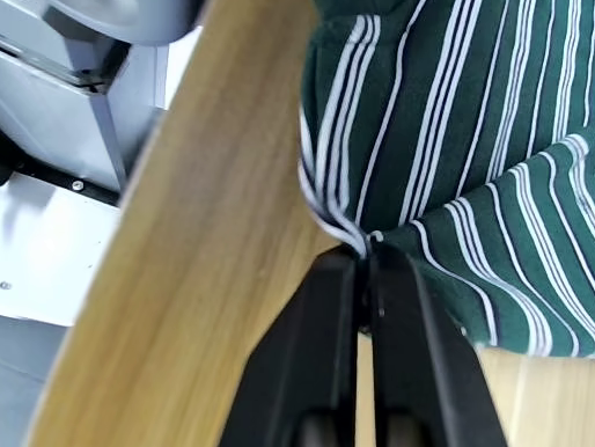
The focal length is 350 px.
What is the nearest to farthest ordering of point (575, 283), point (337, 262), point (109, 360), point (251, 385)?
point (251, 385), point (337, 262), point (109, 360), point (575, 283)

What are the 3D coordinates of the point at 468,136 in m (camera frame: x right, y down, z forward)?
(0.074, -0.038, 0.147)

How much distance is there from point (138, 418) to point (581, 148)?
0.230 m

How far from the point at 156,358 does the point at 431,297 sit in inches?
3.65

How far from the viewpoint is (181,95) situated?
125 mm

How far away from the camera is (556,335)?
0.488 feet

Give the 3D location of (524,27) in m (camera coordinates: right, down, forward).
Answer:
(0.114, -0.098, 0.167)

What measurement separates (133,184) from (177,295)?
3.9cm

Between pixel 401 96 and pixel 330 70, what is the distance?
31 mm

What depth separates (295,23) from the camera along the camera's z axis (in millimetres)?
139

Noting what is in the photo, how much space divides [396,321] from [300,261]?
73 mm

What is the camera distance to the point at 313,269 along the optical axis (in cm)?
7.9

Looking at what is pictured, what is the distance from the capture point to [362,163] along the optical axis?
0.130 meters

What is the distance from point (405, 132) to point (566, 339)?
0.122 metres

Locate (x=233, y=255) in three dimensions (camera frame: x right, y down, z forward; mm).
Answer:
(-23, 11, 128)

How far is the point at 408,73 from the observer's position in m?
0.137

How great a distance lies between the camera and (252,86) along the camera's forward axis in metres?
0.132

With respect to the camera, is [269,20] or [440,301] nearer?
[440,301]

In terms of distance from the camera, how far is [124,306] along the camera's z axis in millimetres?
117

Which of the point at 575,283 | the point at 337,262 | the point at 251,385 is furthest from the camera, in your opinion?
the point at 575,283

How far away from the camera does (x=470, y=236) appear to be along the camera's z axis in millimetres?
135

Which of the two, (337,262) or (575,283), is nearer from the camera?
(337,262)

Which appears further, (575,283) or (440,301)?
(575,283)
